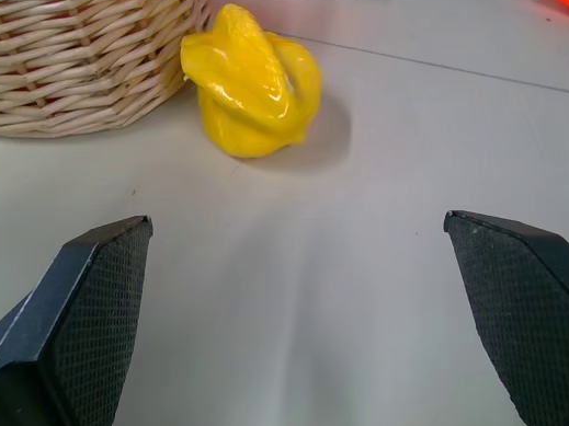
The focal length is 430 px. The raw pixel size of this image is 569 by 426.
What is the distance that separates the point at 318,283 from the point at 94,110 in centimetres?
15.1

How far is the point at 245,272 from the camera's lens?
0.606 ft

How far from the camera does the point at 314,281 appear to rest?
7.23 inches

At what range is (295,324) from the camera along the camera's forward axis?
0.170m

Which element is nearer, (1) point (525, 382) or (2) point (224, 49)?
(1) point (525, 382)

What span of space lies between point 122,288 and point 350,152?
184mm

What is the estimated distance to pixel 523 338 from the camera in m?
0.076

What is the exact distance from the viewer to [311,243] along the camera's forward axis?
0.198 m

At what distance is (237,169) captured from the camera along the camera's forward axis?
23.0 cm

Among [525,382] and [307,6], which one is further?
[307,6]

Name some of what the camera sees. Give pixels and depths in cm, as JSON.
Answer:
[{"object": "basket wall", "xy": [46, 47], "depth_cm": 19.7}, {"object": "ridged fruit", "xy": [249, 80], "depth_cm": 20.4}]

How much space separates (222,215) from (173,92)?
9.5 cm

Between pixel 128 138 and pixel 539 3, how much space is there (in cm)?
39.2

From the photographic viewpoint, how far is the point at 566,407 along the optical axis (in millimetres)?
66

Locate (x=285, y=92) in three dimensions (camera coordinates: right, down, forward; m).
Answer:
(0.000, -0.056, 0.200)

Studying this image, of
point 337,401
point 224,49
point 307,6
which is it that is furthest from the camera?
point 307,6

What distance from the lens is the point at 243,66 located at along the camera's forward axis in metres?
0.206

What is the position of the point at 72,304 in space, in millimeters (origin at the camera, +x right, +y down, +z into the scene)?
(-31, 13, 61)
